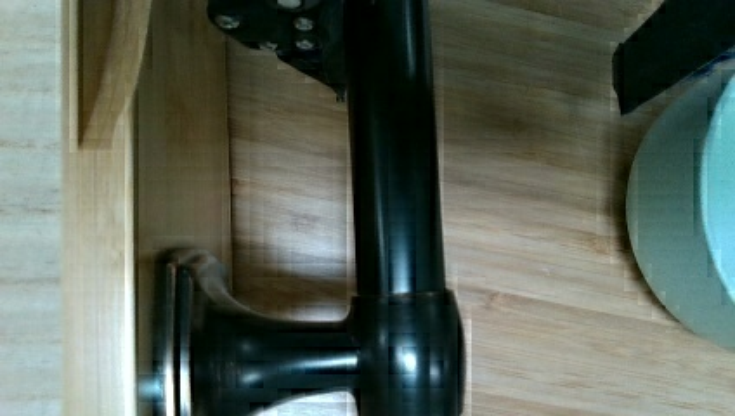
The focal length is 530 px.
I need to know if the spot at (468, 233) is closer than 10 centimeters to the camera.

No

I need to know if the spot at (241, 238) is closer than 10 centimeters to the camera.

No

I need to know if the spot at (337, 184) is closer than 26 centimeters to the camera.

Yes

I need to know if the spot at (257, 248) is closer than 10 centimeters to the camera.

No

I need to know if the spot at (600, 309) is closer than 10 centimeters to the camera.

No

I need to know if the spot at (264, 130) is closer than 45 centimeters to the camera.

Yes

